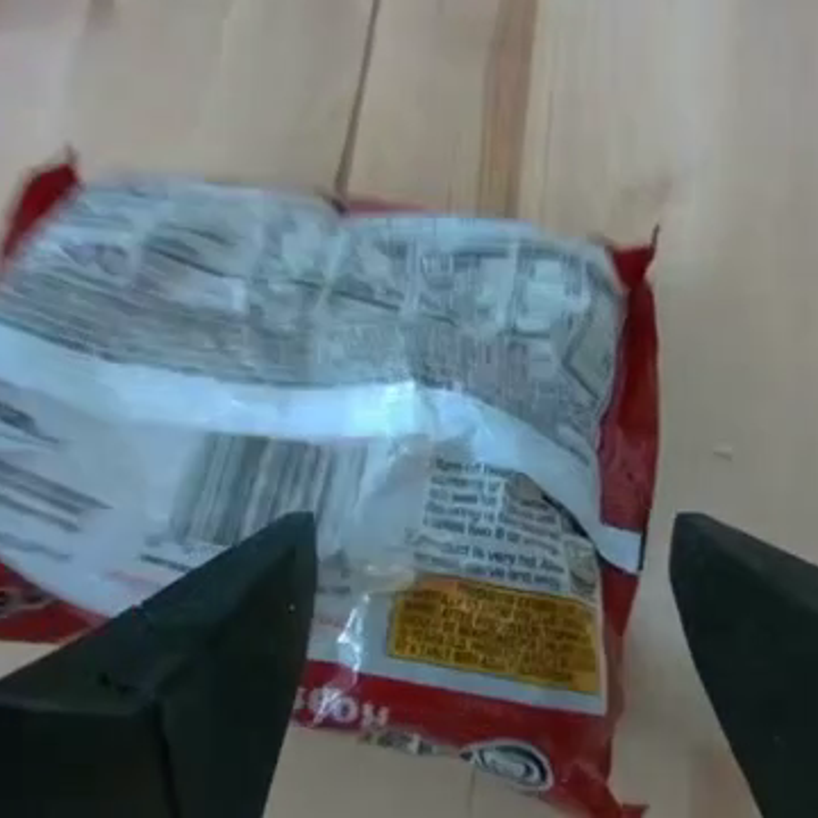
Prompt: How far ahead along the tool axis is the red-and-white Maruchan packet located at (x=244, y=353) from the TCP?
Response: 0.026 metres

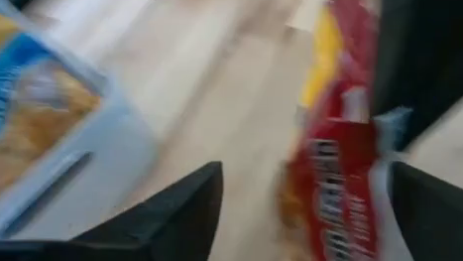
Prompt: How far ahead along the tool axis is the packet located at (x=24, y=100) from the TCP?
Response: 0.093 metres

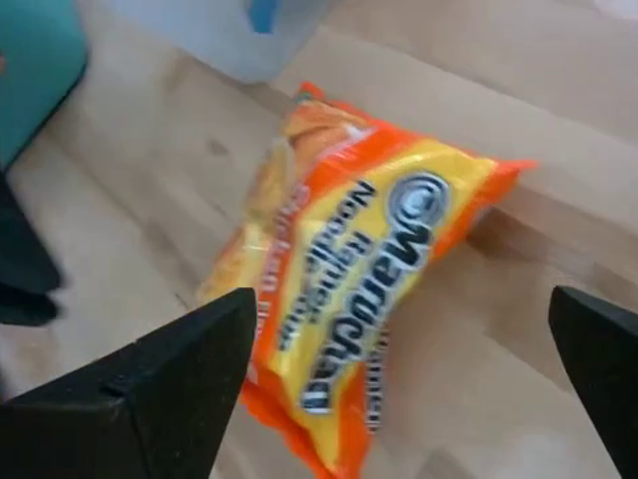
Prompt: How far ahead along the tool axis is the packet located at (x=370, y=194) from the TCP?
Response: 0.054 metres

